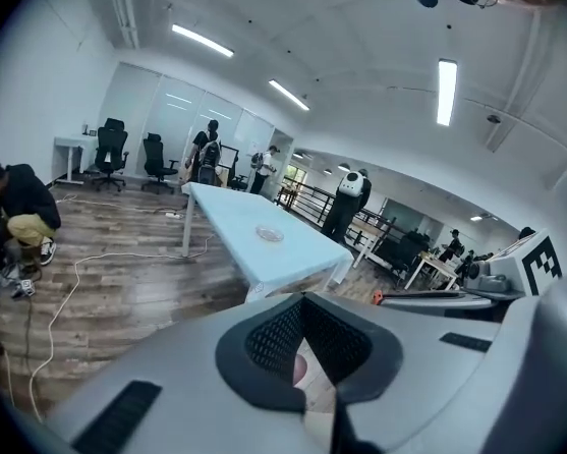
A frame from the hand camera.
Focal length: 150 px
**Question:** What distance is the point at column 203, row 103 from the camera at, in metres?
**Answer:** 2.82

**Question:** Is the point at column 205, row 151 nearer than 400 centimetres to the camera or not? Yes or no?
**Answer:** yes

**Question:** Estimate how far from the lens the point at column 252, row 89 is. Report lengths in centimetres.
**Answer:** 319

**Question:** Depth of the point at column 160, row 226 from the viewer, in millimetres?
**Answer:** 1695

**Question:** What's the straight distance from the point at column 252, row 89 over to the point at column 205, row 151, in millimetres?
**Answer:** 2324

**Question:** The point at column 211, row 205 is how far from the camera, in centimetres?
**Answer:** 93

